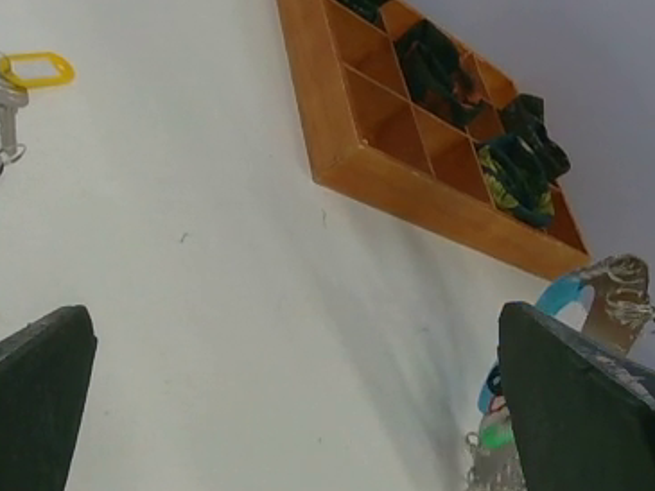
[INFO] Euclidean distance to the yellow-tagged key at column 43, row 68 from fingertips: 30.1 cm
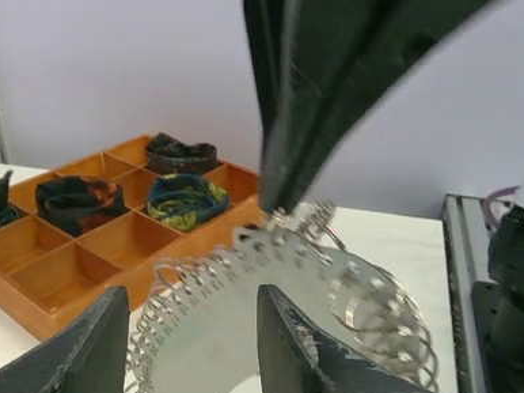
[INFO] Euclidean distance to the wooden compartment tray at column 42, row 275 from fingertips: 42.4 cm
